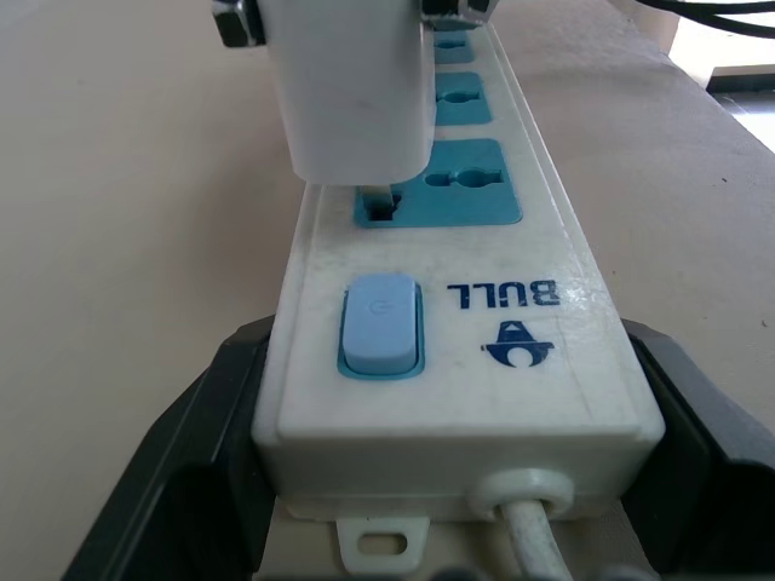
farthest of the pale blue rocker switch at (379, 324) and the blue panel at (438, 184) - The blue panel.
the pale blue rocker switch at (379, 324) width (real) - 1.1 cm.
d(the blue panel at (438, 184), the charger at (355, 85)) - 3.9 cm.
